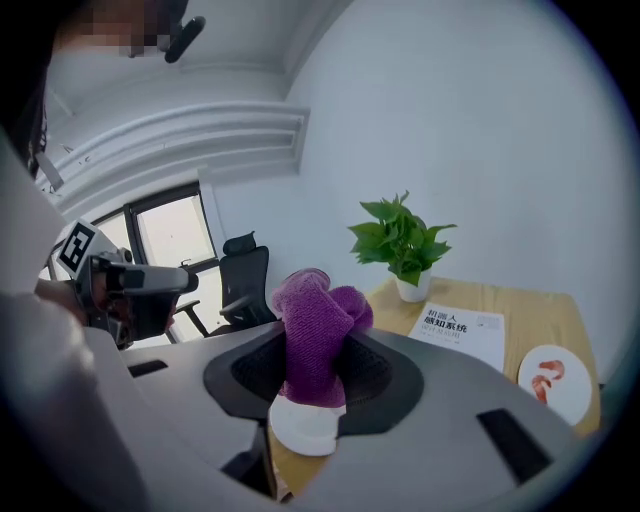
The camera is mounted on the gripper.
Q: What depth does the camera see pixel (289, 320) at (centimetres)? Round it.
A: The depth is 8 centimetres.
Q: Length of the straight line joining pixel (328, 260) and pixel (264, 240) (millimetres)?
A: They're about 748 millimetres apart.
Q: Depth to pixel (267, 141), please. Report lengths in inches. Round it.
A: Around 57 inches.
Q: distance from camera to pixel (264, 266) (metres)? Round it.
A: The depth is 1.12 metres.
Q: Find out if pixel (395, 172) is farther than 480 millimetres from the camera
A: Yes
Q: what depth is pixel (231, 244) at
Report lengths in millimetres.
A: It's 1246 millimetres away.
